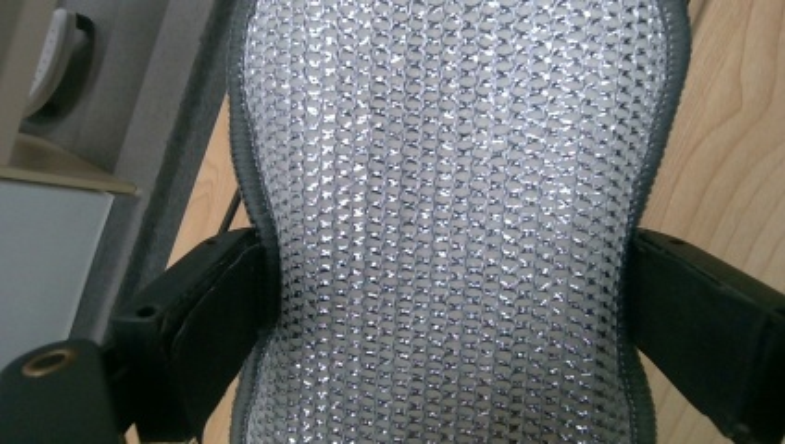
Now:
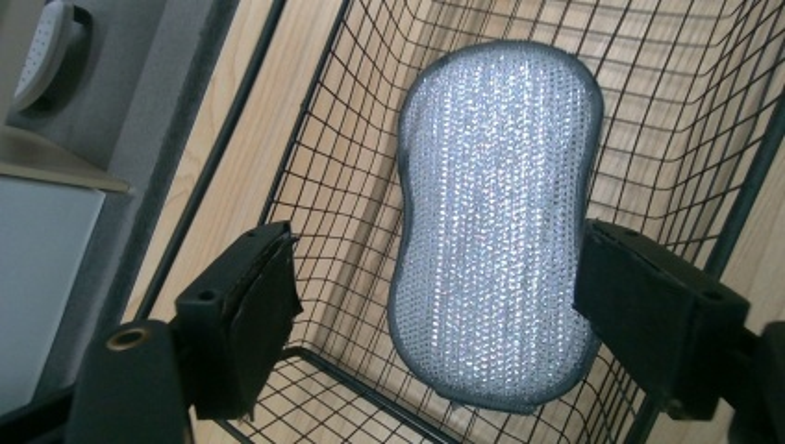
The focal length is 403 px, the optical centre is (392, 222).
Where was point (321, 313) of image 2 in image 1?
hidden
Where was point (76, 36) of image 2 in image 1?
[80, 43]
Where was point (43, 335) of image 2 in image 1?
[59, 332]
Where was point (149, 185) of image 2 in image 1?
[154, 187]
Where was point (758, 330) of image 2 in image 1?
hidden
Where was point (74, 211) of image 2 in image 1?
[84, 213]
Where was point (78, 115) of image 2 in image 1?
[84, 120]
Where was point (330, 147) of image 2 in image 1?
hidden
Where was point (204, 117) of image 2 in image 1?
[220, 131]
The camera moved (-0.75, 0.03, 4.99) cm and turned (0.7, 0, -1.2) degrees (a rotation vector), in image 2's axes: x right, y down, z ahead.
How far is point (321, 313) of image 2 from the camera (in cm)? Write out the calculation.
Same point in image 1: hidden, so can't triangulate
Depth ≈ 24.0 cm
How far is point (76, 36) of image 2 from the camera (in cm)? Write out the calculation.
Same point in image 1: (80, 43)
Lens distortion: small
Without the rotation = (80, 43) rotated by (-0.7, 0, 1.2) degrees = (85, 42)
Parallax in x = 85 − 76 = 9 px, too small to triangulate
Depth ≈ 137.7 cm
